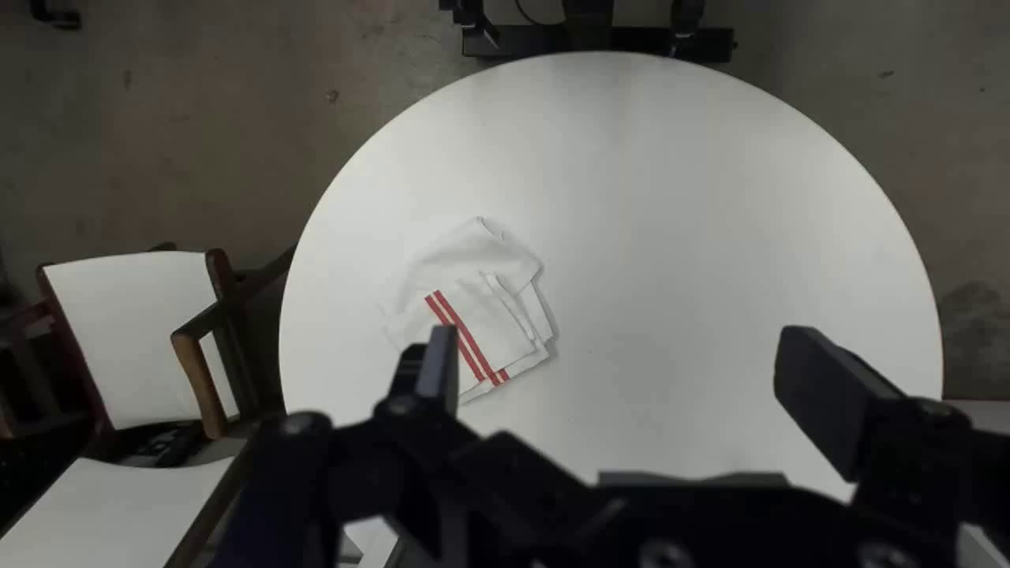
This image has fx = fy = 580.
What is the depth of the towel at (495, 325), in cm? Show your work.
Physical size ≈ 22.0 cm
Edge pixels: (419, 258), (538, 363)
Size in pixels = √((538 − 419)² + (363 − 258)²) = 159 px
Distance from the camera = focal length × physical size / size in pixels = 580 × 22.0 / 159 = 80.3 cm
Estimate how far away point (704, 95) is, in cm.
69.2
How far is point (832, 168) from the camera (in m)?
0.683
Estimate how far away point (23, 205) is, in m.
1.928
